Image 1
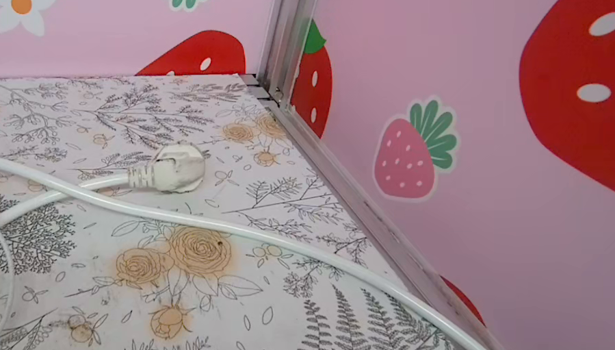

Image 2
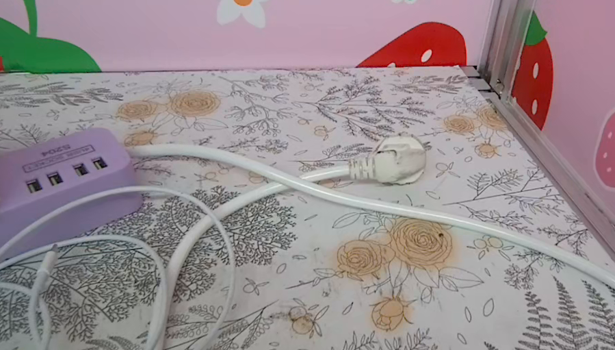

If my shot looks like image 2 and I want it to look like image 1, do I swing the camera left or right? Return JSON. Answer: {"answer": "right"}
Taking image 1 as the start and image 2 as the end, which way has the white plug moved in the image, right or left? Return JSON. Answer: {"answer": "right"}
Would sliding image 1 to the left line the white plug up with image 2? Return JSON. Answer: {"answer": "no"}
